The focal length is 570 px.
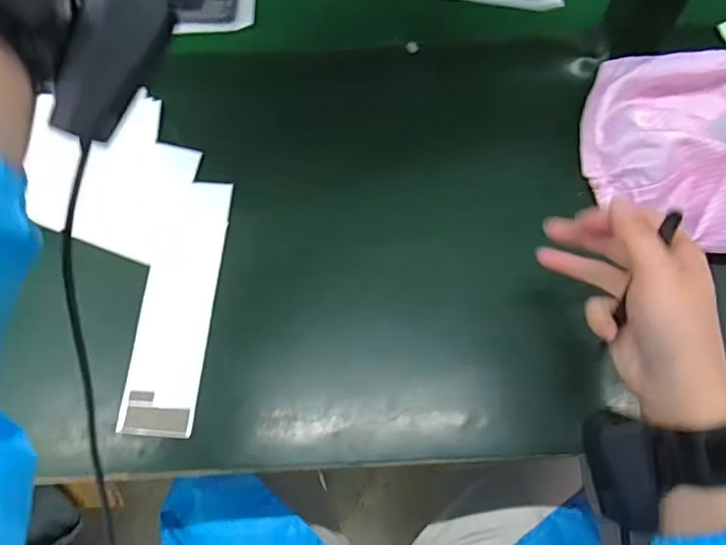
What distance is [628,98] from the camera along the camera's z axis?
1.691 ft

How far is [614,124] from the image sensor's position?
496 mm

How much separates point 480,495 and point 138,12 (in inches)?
20.22

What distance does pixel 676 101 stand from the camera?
1.754 ft

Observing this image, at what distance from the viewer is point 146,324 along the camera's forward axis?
46.0cm

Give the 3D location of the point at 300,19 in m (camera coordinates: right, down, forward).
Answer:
(-0.061, -0.245, 0.598)

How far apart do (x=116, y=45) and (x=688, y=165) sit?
0.442m

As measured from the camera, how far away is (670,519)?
1.049ft

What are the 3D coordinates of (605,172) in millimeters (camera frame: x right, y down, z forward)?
(205, -81, 489)

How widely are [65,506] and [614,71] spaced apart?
1004mm

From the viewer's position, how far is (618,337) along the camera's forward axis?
358 millimetres

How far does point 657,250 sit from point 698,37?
34.4cm

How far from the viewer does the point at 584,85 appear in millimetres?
540

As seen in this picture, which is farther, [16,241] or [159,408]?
[159,408]

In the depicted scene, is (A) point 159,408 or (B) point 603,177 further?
(B) point 603,177

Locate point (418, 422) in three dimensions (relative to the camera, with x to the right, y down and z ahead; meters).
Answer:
(0.043, 0.116, 0.419)

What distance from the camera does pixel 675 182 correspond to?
1.595 feet

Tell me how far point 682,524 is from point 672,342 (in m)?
0.107

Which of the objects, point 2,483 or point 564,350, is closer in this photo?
point 2,483

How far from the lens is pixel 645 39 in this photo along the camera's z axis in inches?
20.58

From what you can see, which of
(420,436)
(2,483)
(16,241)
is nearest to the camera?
(2,483)

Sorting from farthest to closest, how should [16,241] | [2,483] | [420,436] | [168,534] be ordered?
[168,534]
[420,436]
[16,241]
[2,483]

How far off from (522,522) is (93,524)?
2.829ft
